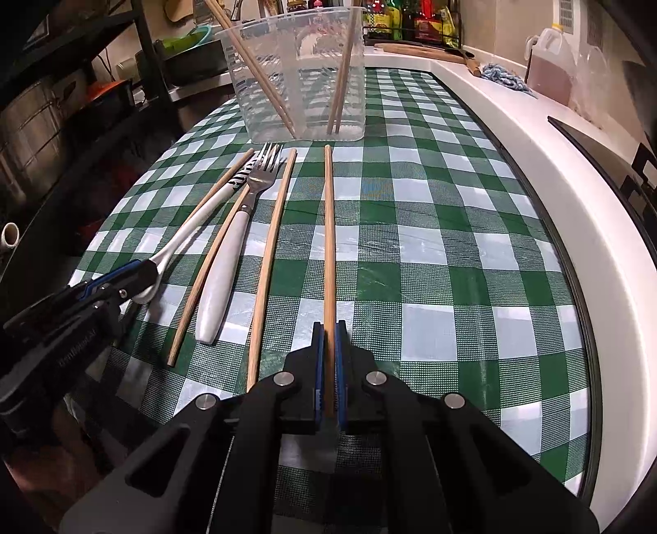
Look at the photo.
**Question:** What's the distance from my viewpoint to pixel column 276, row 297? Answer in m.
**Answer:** around 0.144m

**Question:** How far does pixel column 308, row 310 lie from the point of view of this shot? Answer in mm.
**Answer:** around 138mm

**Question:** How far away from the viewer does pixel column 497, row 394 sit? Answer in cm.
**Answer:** around 9.7cm

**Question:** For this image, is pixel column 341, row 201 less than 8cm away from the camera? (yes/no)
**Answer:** no

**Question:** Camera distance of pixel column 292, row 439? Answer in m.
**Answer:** around 0.098m

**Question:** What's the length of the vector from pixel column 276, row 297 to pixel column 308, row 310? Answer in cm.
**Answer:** around 2.1cm

